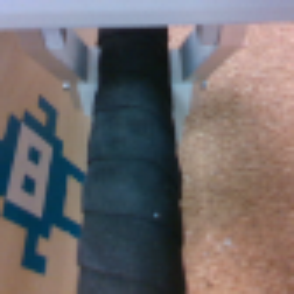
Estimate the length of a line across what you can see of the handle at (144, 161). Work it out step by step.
True span ~ 2.8 cm
Edge pixels: (89, 161), (176, 161)
Span in the image = 176 - 89 = 87 px
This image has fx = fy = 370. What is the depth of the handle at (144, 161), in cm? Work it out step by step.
Depth = focal length * true span / span in the image = 370 * 2.8 / 87 = 11.9 cm
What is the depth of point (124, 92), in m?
0.13
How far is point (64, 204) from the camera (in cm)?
16.4
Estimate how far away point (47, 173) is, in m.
0.15
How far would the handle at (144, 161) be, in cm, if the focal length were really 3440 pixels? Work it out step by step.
Depth = focal length * true span / span in the image = 3440 * 2.8 / 87 = 110.7 cm
